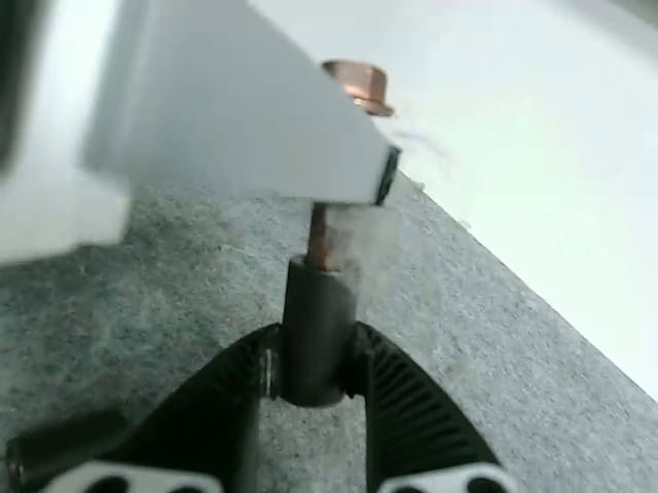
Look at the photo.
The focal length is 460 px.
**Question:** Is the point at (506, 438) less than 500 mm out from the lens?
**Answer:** Yep.

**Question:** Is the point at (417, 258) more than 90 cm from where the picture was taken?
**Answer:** Nope.

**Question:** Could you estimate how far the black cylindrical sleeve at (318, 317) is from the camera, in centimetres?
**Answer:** 11.6 cm.

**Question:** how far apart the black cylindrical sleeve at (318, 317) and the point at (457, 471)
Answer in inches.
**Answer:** 2.0 in.

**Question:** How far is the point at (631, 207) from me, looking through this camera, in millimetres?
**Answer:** 395 mm.

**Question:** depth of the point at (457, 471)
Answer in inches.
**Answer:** 3.0 in.

